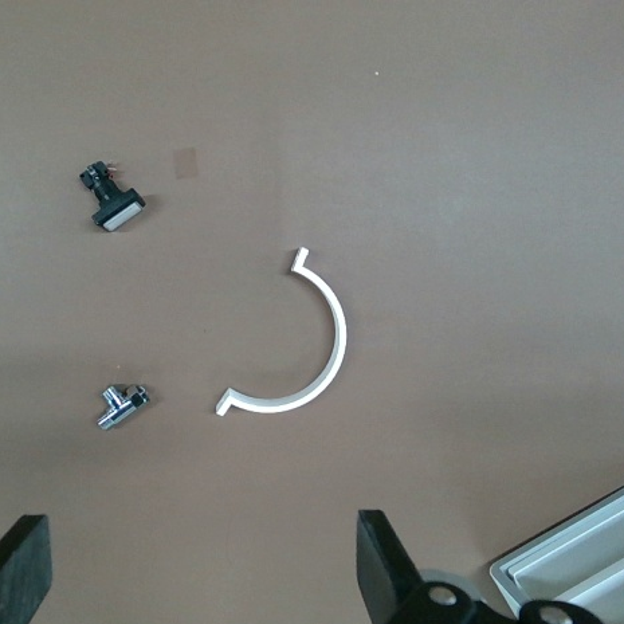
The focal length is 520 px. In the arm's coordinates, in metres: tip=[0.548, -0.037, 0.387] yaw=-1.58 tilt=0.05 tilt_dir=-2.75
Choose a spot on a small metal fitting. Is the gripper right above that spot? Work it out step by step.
Small metal fitting: pixel (125, 399)
Spot straight below the gripper: (222, 338)
Offset right in the picture: about -0.103 m
Offset up in the picture: about -0.060 m
Picture right, in the arm's axes = (cos(yaw), sin(yaw)) = (cos(-1.58), sin(-1.58)) = (-0.009, -1.000)
Picture up, in the arm's axes = (-sin(yaw), cos(yaw)) = (1.000, -0.009)
Move = offset right * picture right + offset up * picture up = -0.103 * (-0.009, -1.000) + (-0.060) * (1.000, -0.009) = (-0.059, 0.104) m
Target = tip + move = (0.548, -0.037) + (-0.059, 0.104) = (0.489, 0.067) m
Distance to move = sqrt((-0.059)^2 + 0.104^2) = 0.120 m
Lined up (within 0.02 m)? 0.120 >= 0.02, so no
